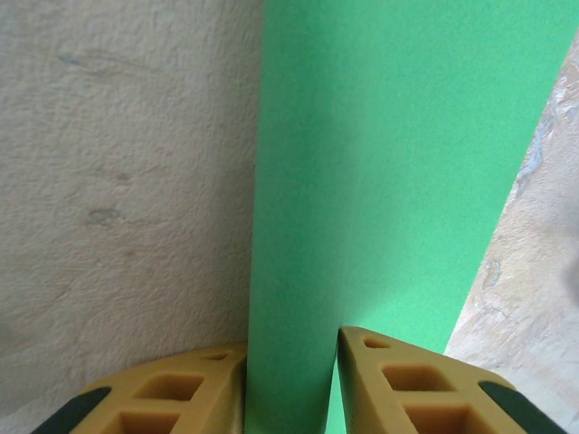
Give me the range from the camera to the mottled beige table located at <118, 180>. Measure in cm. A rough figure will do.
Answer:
Somewhere near 5 cm.
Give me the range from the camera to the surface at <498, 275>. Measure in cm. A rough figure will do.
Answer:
Somewhere near 12 cm.
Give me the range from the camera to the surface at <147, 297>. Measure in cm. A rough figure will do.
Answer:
Somewhere near 7 cm.
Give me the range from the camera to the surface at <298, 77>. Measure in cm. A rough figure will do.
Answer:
Somewhere near 5 cm.
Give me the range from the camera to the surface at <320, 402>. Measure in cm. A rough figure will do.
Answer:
Somewhere near 7 cm.
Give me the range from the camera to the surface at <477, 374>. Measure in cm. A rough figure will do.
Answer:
Somewhere near 7 cm.
